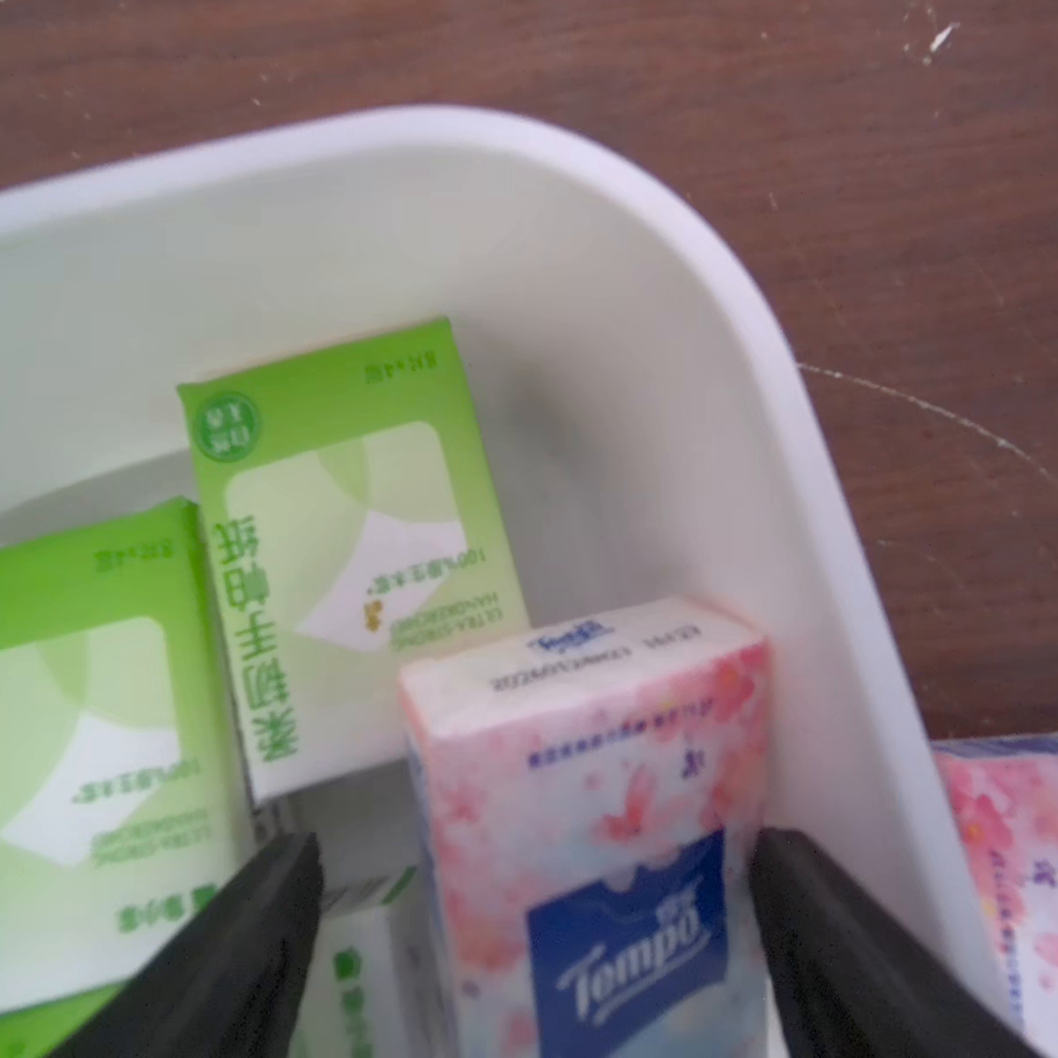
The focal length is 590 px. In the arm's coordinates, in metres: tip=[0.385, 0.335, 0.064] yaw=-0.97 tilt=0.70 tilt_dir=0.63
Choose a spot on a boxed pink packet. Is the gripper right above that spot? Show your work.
Boxed pink packet: pixel (602, 788)
Going straight down, the gripper lands at: (532, 875)
Offset right in the picture ≈ 0.010 m
Offset up in the picture ≈ 0.014 m
Picture right, in the arm's axes = (cos(yaw), sin(yaw)) = (cos(-0.97), sin(-0.97)) = (0.565, -0.825)
Picture up, in the arm's axes = (-sin(yaw), cos(yaw)) = (0.825, 0.565)
Move = offset right × picture right + offset up × picture up = 0.010 × (0.565, -0.825) + 0.014 × (0.825, 0.565) = (0.017, 0.000) m
Target = tip + move = (0.385, 0.335) + (0.017, 0.000) = (0.402, 0.335) m
Distance to move = √(0.017² + 0.000²) = 0.017 m
Lined up (within 0.02 m)? 0.017 < 0.02, so yes
